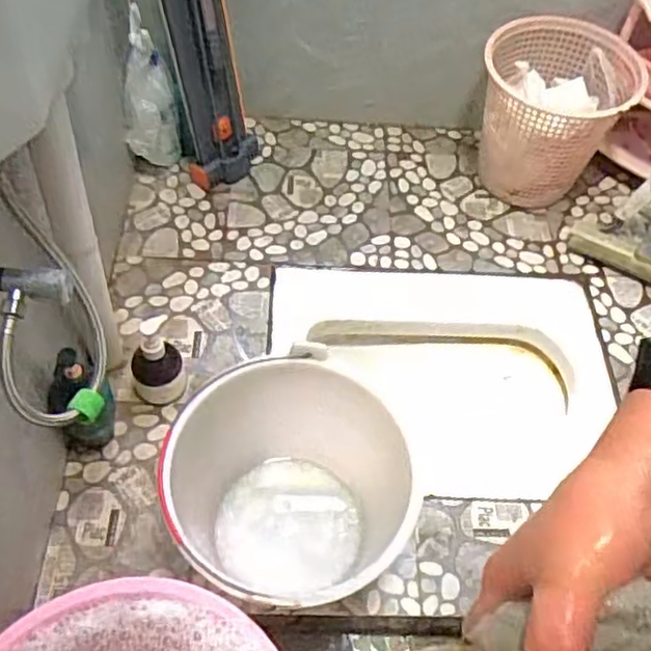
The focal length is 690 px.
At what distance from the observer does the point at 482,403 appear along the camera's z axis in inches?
47.28

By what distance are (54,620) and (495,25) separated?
3.794 ft

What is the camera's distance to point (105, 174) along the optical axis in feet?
3.88

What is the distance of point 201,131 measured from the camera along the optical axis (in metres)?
1.24

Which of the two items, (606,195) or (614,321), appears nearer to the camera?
(614,321)

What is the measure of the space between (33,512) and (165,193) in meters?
0.61

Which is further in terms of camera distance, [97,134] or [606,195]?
[606,195]

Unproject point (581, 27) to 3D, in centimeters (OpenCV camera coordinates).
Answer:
(44.7, -51.9, 121.4)

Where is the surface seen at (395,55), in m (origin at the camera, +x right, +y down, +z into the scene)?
(0.130, -0.504, 1.298)

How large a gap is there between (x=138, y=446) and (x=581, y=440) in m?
0.73

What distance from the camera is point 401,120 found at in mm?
1427

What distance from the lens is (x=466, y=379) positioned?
1.20 meters

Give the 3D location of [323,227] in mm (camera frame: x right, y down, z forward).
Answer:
(-4, -175, 1241)

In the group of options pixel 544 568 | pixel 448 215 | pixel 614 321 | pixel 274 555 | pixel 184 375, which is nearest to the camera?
pixel 544 568

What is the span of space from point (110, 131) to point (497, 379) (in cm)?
77.9

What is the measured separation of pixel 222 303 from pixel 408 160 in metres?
0.49

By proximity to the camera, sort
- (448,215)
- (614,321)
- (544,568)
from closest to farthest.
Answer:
(544,568) < (614,321) < (448,215)

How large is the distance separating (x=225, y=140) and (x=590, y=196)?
69.5cm

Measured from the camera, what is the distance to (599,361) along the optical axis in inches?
45.77

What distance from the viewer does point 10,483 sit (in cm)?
83.3

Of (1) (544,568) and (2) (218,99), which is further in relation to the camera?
(2) (218,99)

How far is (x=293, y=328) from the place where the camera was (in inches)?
44.65

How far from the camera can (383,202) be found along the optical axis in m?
1.29
